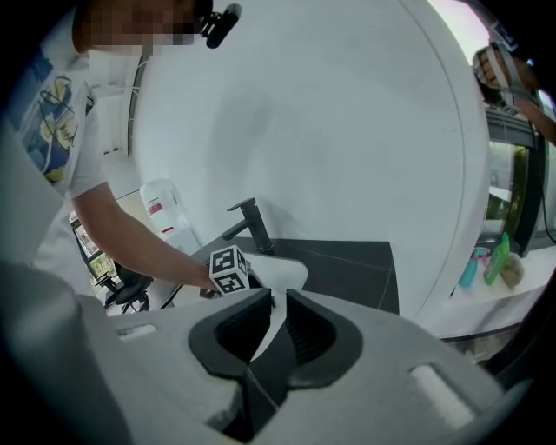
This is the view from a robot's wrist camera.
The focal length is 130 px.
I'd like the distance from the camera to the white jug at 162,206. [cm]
80.5cm
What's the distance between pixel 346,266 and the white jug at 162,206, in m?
1.193m
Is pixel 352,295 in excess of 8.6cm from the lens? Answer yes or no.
yes
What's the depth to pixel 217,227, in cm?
72.6cm
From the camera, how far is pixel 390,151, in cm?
22.3cm
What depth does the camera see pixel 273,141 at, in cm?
35.3cm
